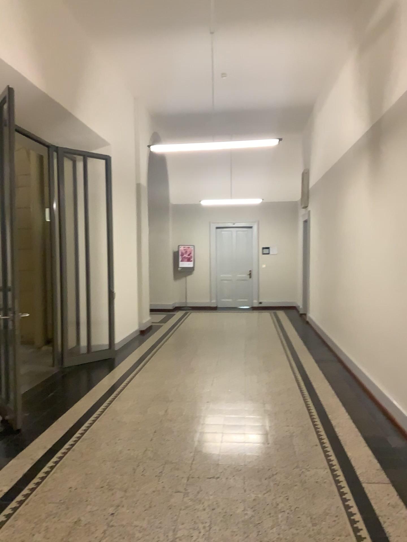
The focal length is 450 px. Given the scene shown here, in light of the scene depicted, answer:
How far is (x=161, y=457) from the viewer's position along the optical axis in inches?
138

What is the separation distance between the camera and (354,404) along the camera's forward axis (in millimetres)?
4602

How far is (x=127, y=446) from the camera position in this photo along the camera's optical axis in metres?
3.70

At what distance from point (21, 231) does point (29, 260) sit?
34 cm

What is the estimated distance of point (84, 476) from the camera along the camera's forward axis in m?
3.24

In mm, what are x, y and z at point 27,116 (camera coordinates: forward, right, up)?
(4570, -1767, 1501)

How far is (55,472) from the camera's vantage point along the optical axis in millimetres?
3301

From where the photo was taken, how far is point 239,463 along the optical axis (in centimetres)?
338

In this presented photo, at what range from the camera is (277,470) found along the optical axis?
10.8 ft

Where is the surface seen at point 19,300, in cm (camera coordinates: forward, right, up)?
(428, -173, -34)

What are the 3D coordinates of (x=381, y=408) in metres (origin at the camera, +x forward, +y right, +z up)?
(4.48, 1.77, -1.42)

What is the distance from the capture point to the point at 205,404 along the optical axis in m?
4.65

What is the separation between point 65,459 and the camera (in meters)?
3.49

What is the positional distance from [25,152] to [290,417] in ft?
11.9

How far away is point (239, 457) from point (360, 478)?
2.88 feet
